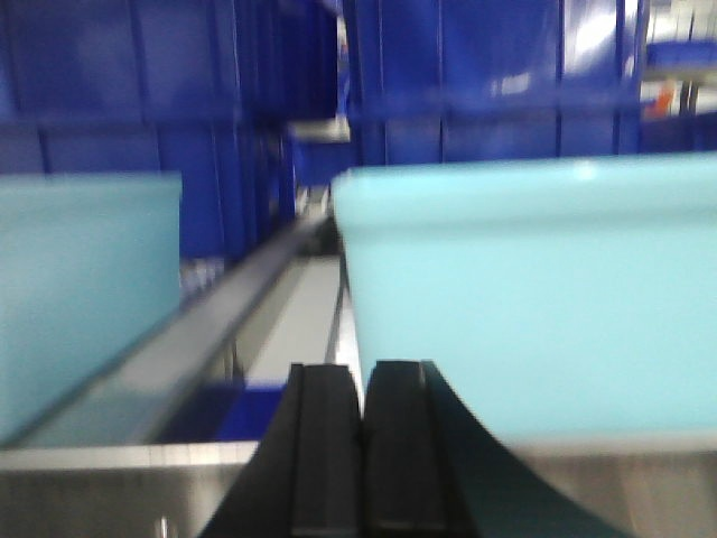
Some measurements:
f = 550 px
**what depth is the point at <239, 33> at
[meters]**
about 0.597 m

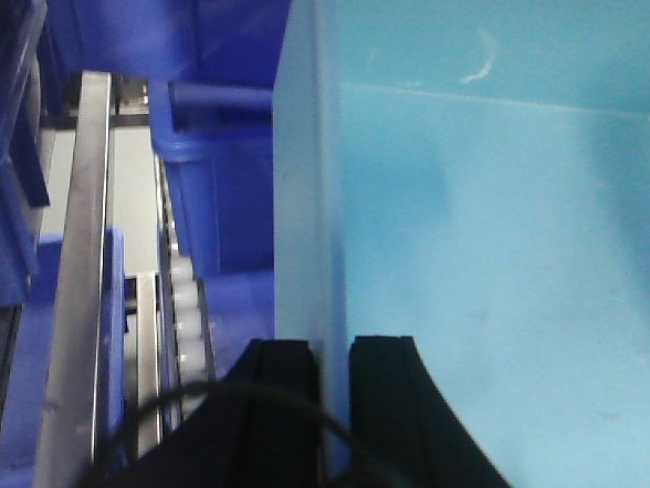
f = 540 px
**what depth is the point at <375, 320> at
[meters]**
about 0.213 m

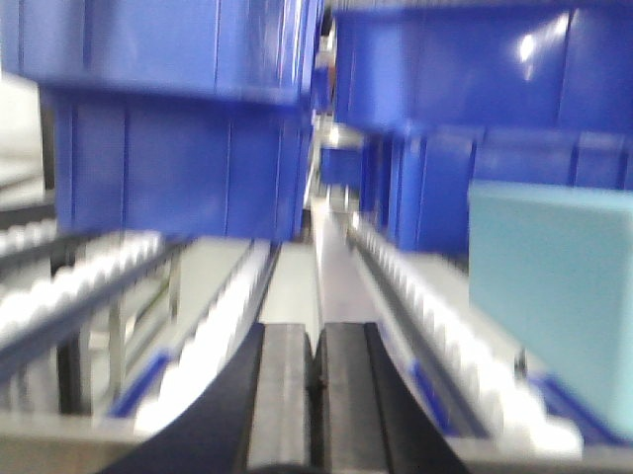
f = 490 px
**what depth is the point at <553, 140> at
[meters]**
about 0.624 m

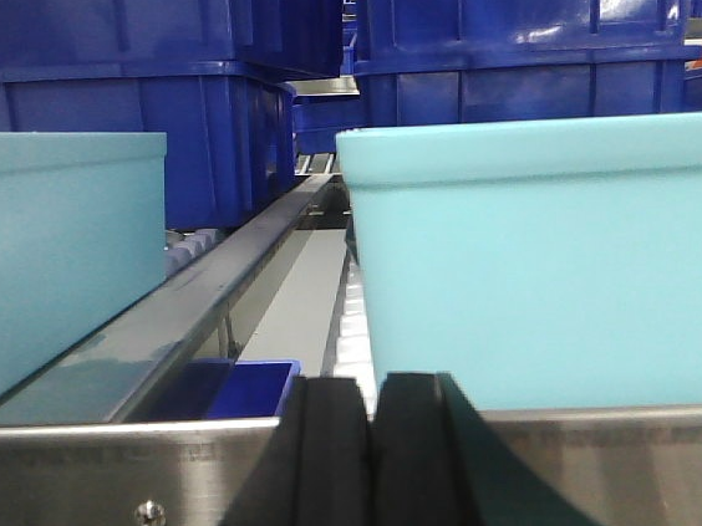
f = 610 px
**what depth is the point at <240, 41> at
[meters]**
about 0.606 m

